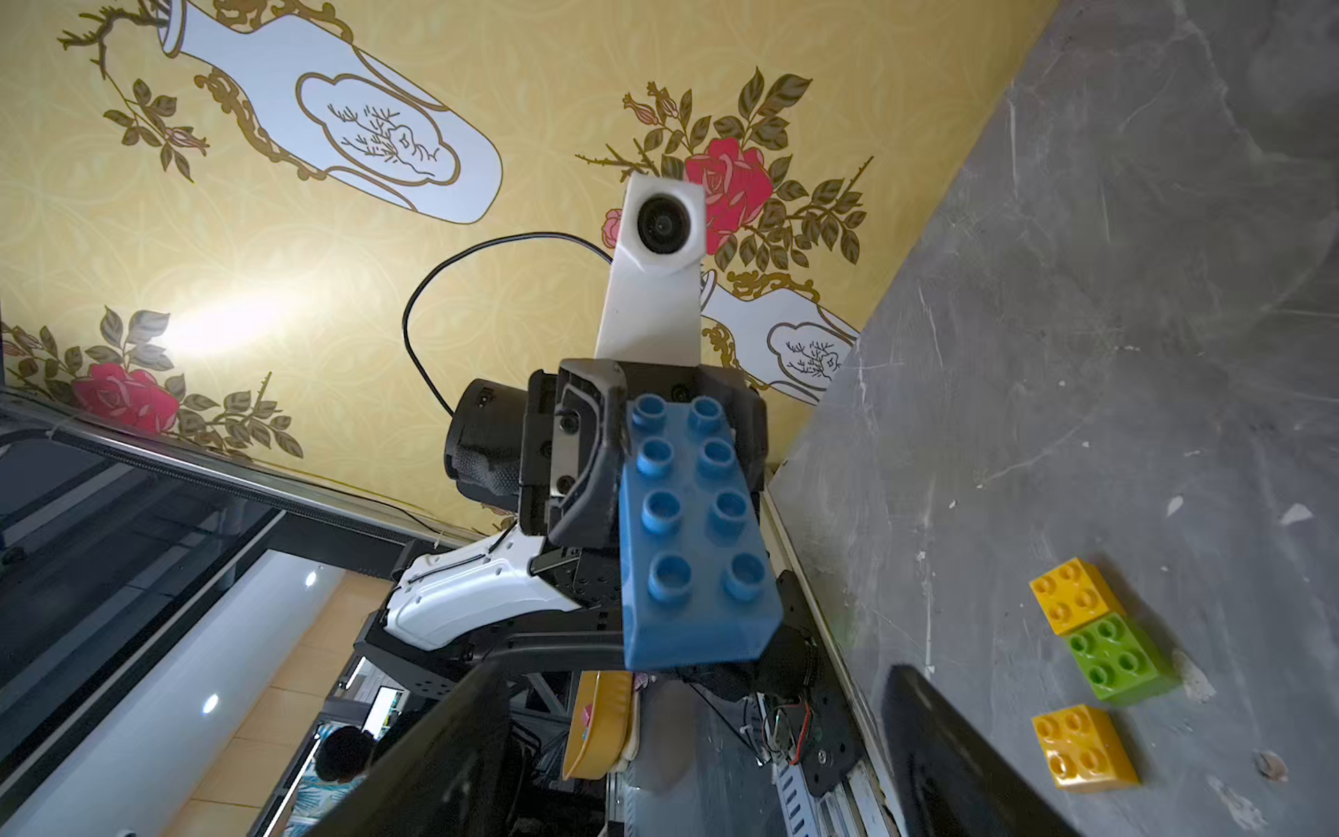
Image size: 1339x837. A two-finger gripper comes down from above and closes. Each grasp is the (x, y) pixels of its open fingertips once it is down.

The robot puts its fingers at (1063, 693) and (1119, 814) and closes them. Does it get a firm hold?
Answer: Yes

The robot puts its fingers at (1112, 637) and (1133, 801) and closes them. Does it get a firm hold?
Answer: No

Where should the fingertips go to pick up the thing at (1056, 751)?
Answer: [[1041, 760], [1141, 737]]

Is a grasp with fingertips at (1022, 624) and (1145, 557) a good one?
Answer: Yes

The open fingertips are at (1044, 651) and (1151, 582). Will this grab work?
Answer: Yes

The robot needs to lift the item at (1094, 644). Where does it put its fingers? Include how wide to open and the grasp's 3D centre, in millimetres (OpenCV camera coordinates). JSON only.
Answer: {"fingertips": [[1058, 652], [1153, 606]], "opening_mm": 54, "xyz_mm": [233, 109, 262]}

